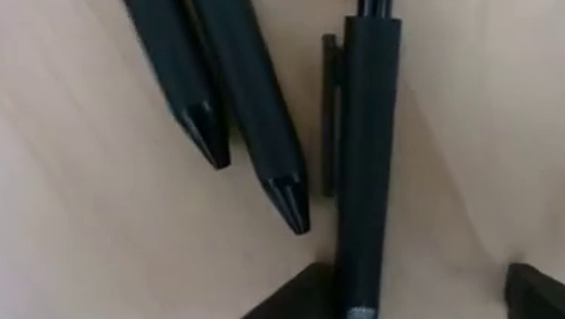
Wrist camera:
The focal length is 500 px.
Q: How far does the camera sit from pixel [506, 138]?
1. 6 cm
2. 2 cm
3. 1 cm
4. 4 cm
A: 1
Q: Is pixel [462, 133] at less than 3 cm from the camera?
1. No
2. Yes
A: 1
Q: Tell me how far it is between pixel [462, 133] and pixel [339, 51].
1. 2 cm
2. 4 cm
3. 9 cm
A: 1
Q: How far off is pixel [339, 51] from whoever took this picture?
1. 9 cm
2. 7 cm
A: 2
Q: From the camera, how far is pixel [92, 84]?
1. 12 cm
2. 7 cm
A: 2
Q: What's the range from the camera to pixel [407, 298]?
1. 4 cm
2. 7 cm
A: 2
Q: What depth does the camera see pixel [455, 5] at?
1. 6 cm
2. 12 cm
A: 1
Q: Camera distance of pixel [517, 164]?
1. 34 cm
2. 20 cm
3. 11 cm
4. 6 cm
A: 4
